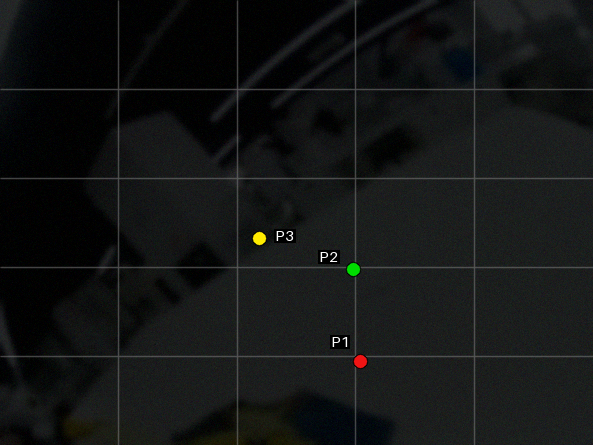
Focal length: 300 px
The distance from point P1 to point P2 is 0.233 m.
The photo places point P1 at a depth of 0.304 m.
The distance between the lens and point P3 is 3.290 m.
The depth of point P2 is 0.524 m.
